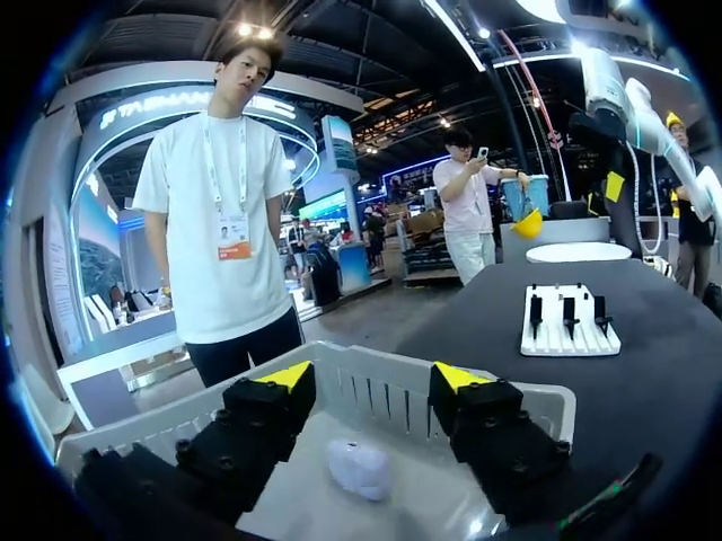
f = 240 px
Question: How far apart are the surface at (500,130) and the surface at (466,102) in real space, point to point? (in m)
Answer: About 1.180 m.

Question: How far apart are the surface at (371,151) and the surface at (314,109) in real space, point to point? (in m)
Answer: About 3.004 m.

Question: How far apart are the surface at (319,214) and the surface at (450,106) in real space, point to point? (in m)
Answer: About 4.270 m.

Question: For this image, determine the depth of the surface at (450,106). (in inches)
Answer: About 181.3 in.

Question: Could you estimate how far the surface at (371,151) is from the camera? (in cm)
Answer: Approximately 606.5 cm.

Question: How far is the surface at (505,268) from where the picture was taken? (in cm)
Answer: Its depth is about 72.1 cm.

